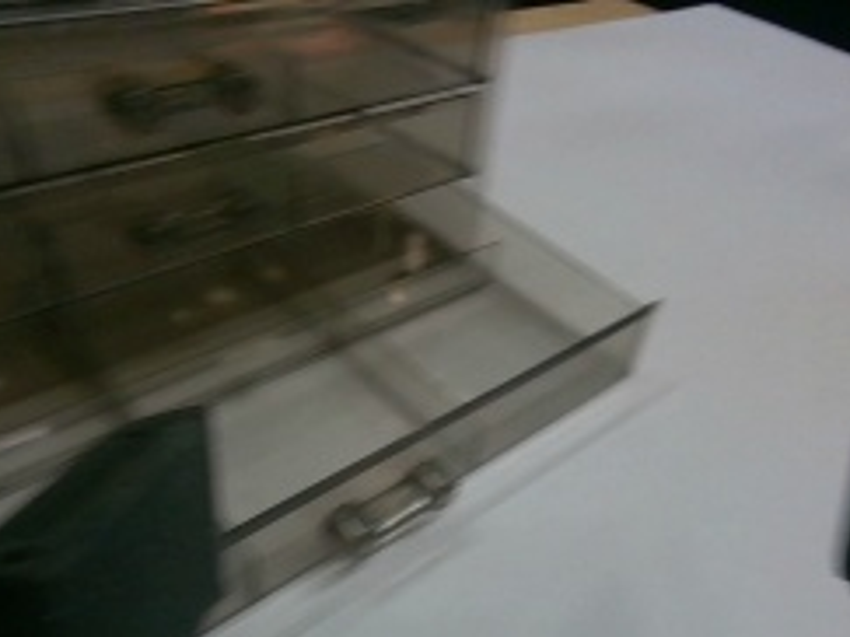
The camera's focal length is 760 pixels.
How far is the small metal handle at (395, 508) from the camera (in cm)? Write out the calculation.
Real size ~ 3.5 cm
Opposite edges: (335, 540), (456, 477)
Size in pixels = sqrt((456 - 335)**2 + (540 - 477)**2) = 136 px
Depth = focal length * real size / size in pixels = 760 * 3.5 / 136 = 19.6 cm
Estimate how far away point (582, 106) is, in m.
0.450
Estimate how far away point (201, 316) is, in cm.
25.1
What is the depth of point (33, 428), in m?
0.210
